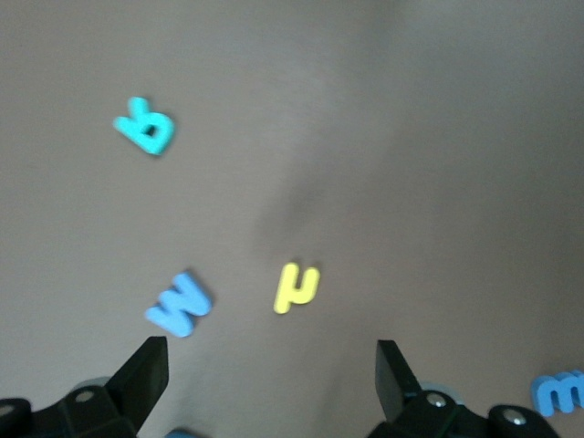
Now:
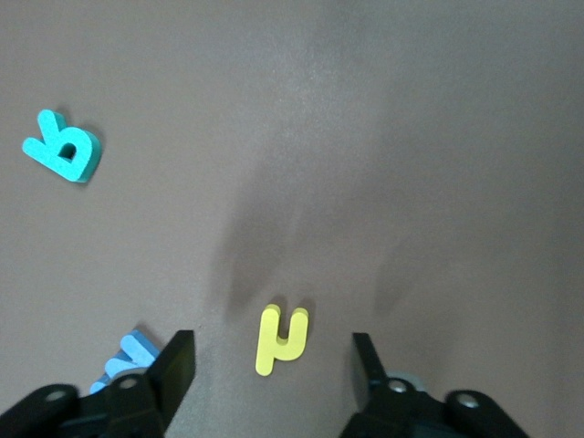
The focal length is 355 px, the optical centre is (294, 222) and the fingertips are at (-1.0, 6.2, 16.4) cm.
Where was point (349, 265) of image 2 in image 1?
[353, 240]
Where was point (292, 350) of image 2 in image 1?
[304, 297]
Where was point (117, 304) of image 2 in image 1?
[173, 250]
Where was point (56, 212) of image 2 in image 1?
[134, 175]
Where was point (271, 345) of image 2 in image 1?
[287, 292]
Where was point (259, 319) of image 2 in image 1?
[280, 273]
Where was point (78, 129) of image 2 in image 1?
[158, 114]
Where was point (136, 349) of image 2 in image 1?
[185, 286]
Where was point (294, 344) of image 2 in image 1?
[306, 292]
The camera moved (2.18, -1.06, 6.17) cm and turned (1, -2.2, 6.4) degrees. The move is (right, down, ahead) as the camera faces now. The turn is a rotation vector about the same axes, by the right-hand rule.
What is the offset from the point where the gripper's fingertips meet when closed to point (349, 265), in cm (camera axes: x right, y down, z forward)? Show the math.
In image 1: (353, 240)
Lens distortion: small
Without the rotation = (353, 240) rotated by (-1, 2.2, -6.4) degrees = (369, 239)
Disparity in y = 239 − 265 = -26 px
Pixels from centre = 239 − 222 = 17 px
Depth = (focal length × move down − pixels from centre × move ahead) / disparity = (355 × (-1.06) − 17 × 6.17) / (-26) = (-376.3 − 104.89) / (-26) = -481.19 / (-26) = 18.5 cm
Right of the camera = (x − centre x) × depth / focal length = (349 − 294) × 18.5 / 355 = 2.9 cm
Down from the camera = (y − centre y) × depth / focal length = (265 − 222) × 18.5 / 355 = 2.2 cm
From the fingertips = (right, down, depth) − fingertips = (2.9, 2.2, 18.5) − (-1.0, 6.2, 16.4) = (3.9, -4.0, 2.1) cm
If I closed now, would that point be between the fingertips? no
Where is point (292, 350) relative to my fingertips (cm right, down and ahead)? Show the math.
In image 1: (304, 297)
Lens distortion: small
Without the rotation = (304, 297) rotated by (-1, 2.2, -6.4) degrees = (326, 301)
Disparity in y = 301 − 350 = -49 px
Pixels from centre = 301 − 222 = 79 px
Depth = (focal length × move down − pixels from centre × move ahead) / disparity = (355 × (-1.06) − 79 × 6.17) / (-49) = (-376.3 − 487.43) / (-49) = -863.73 / (-49) = 17.6 cm
Right of the camera = (x − centre x) × depth / focal length = (292 − 294) × 17.6 / 355 = -0.1 cm
Down from the camera = (y − centre y) × depth / focal length = (350 − 222) × 17.6 / 355 = 6.3 cm
From the fingertips = (right, down, depth) − fingertips = (-0.1, 6.3, 17.6) − (-1.0, 6.2, 16.4) = (0.9, 0.1, 1.2) cm
If I closed now, would that point be between the fingertips? maybe
